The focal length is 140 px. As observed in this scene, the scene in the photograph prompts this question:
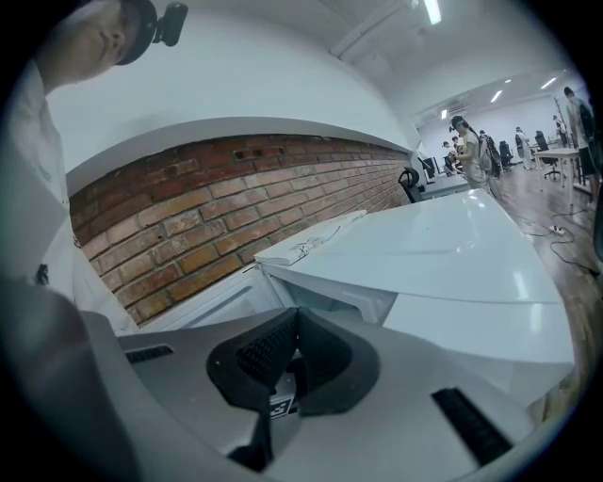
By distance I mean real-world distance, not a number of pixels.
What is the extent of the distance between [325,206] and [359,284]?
61.7 cm

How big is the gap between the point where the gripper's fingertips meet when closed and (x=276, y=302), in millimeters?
309

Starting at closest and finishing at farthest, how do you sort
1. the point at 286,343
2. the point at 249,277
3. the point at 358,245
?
the point at 286,343 < the point at 358,245 < the point at 249,277

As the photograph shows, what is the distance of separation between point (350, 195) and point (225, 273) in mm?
768

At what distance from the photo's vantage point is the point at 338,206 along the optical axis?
74.5 centimetres

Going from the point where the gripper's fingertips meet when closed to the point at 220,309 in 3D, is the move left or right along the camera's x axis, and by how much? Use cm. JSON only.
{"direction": "left", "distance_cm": 18.9}

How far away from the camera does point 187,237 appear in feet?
1.176

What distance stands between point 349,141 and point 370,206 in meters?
0.514

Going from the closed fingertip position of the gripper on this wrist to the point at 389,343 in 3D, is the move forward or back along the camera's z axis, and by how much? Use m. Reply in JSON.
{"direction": "back", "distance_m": 0.050}

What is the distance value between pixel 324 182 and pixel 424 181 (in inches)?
114.38

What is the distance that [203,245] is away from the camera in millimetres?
385

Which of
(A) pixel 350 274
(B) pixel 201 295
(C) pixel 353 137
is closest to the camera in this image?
(A) pixel 350 274

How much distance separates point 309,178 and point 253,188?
28.4 cm

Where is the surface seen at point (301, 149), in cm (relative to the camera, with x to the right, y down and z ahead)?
(-0.2, -45.2, 64.2)

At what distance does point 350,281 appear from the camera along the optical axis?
118mm

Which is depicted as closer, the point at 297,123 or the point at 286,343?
the point at 286,343

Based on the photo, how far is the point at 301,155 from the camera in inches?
25.13

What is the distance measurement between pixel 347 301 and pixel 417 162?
336.3 centimetres

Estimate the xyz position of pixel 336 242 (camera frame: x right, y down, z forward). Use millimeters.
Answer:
(56, 5, 228)

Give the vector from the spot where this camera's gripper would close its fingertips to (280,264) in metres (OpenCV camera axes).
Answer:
(-0.033, -0.009, 0.144)

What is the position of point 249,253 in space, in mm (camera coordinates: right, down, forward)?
(-180, 49, 462)

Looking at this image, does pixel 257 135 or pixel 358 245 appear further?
pixel 257 135

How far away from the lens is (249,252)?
463 millimetres

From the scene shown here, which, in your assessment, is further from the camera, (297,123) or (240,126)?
(297,123)

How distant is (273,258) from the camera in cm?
26.5

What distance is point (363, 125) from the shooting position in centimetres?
80.1

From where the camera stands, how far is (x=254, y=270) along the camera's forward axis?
0.355 meters
